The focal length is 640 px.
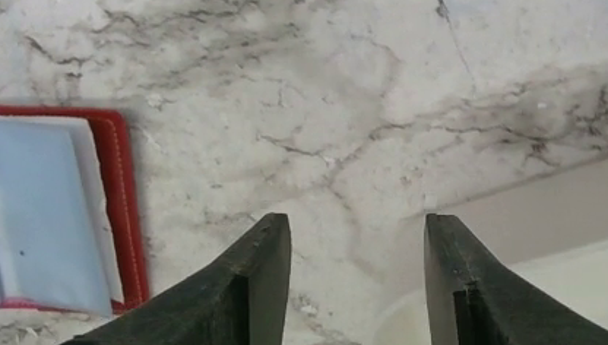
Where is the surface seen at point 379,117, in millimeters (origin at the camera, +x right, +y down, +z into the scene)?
(33, -24, 271)

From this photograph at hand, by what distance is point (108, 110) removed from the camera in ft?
0.972

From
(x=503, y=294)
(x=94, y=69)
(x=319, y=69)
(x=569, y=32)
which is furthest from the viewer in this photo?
(x=94, y=69)

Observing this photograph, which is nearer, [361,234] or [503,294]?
[503,294]

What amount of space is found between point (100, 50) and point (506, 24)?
176 millimetres

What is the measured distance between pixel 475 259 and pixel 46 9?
244 mm

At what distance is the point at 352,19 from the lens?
26.1cm

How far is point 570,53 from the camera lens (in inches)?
9.64

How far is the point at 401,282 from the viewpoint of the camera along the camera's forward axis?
0.247 meters

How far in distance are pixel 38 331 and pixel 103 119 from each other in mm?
125

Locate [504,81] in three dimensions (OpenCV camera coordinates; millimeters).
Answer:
(84, -38, 254)

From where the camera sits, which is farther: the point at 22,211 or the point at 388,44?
the point at 22,211

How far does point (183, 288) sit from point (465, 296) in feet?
0.143

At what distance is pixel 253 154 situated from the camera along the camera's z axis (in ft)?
0.946

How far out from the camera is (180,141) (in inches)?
11.57

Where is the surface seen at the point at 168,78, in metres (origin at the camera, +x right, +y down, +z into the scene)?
(-0.058, -0.042, 0.286)

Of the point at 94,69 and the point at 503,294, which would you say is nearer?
the point at 503,294

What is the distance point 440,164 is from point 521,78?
0.050m

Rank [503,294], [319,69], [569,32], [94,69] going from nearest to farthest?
[503,294] < [569,32] < [319,69] < [94,69]

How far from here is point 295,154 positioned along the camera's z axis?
0.931 feet

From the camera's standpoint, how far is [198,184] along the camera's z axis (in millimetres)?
298

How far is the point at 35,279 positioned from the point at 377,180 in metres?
0.174

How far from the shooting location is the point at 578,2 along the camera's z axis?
0.238m
